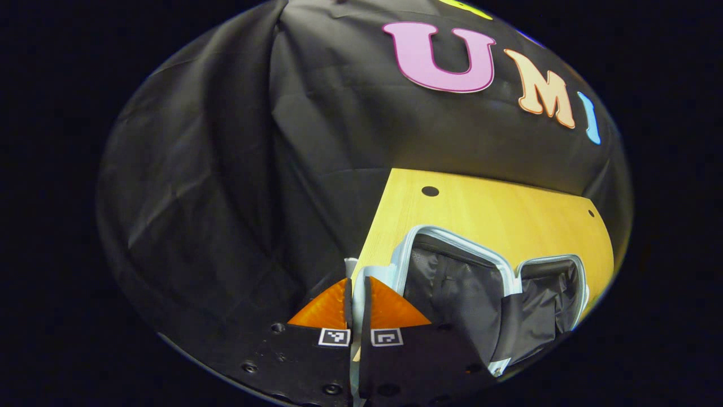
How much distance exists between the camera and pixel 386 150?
61.1 cm

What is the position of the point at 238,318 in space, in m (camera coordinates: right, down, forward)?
(-0.374, 0.390, 0.348)

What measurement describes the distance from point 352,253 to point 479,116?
92.6 cm

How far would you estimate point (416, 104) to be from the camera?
17.94 inches

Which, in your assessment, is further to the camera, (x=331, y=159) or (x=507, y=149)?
(x=331, y=159)

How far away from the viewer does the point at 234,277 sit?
0.38 metres

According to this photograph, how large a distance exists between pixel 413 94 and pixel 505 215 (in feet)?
1.60

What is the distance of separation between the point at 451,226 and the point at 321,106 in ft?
1.93

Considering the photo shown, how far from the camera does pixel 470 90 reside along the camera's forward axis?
34.6 centimetres

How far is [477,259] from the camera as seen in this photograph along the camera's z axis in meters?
0.25

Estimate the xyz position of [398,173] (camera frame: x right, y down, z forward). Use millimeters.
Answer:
(134, -129, 618)

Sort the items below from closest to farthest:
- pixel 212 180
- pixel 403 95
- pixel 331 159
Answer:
pixel 212 180 < pixel 403 95 < pixel 331 159

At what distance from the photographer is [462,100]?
1.266ft

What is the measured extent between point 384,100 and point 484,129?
338mm

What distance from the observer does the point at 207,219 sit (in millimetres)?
315

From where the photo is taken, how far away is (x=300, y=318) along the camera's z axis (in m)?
0.08

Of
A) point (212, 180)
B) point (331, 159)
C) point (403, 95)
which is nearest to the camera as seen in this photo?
point (212, 180)

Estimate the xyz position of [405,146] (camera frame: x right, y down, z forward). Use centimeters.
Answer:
(15.3, -23.3, 57.6)

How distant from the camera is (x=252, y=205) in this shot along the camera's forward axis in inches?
18.37

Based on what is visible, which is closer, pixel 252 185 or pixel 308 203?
pixel 252 185

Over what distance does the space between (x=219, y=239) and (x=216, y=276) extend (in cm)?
11.5

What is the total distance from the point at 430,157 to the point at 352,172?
0.978 feet

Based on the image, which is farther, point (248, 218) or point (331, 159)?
point (331, 159)
